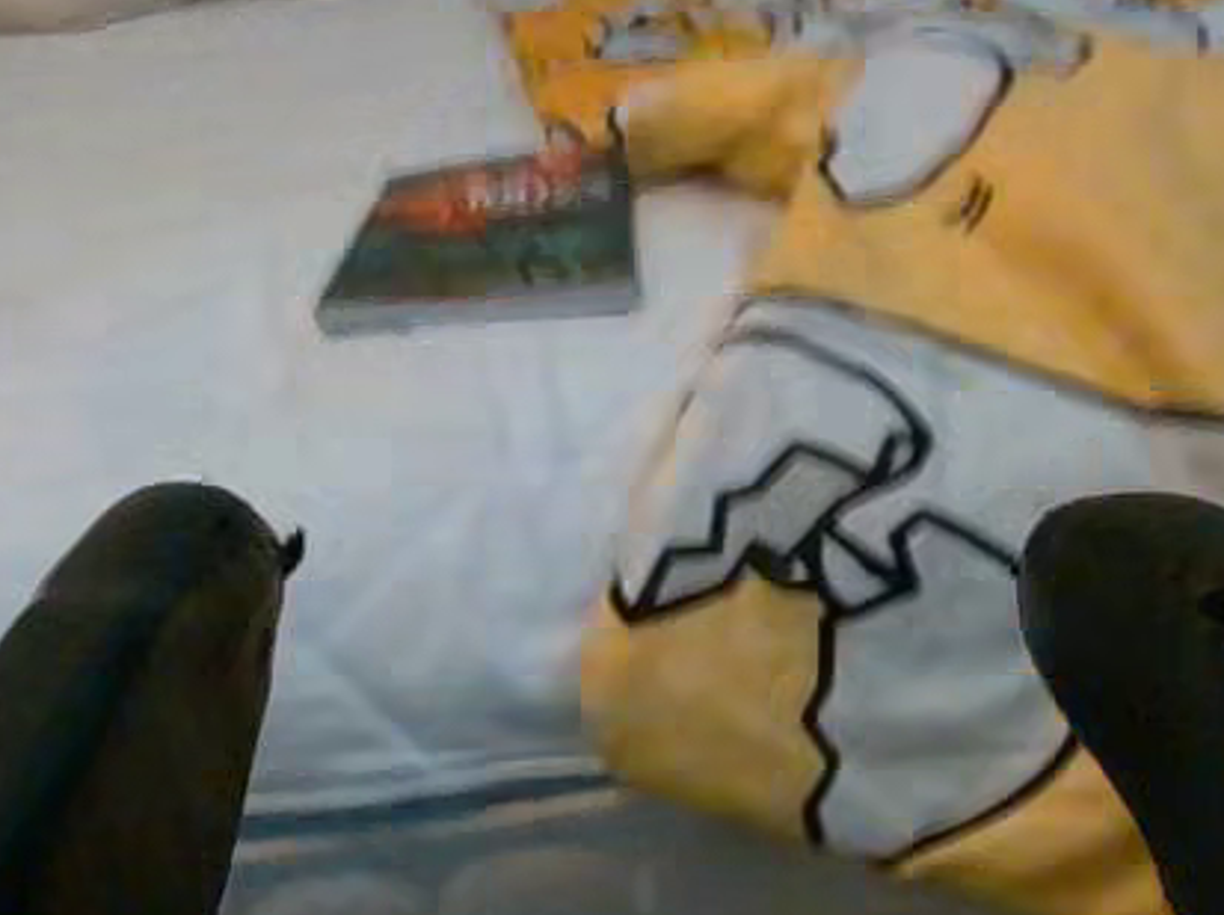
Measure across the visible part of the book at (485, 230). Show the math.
Actual span ≈ 14.0 cm
Edges: (350, 242), (631, 218)
Span in pixels = √((631 - 350)² + (242 - 218)²) = 282 px
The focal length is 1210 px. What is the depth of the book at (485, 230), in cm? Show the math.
Distance from the camera = focal length × actual span / span in pixels = 1210 × 14.0 / 282 = 60.1 cm
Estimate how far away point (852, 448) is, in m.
0.414
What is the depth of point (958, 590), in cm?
39.9
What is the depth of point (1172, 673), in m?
0.083
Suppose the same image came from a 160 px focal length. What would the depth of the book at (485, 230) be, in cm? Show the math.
Distance from the camera = focal length × actual span / span in pixels = 160 × 14.0 / 282 = 7.9 cm
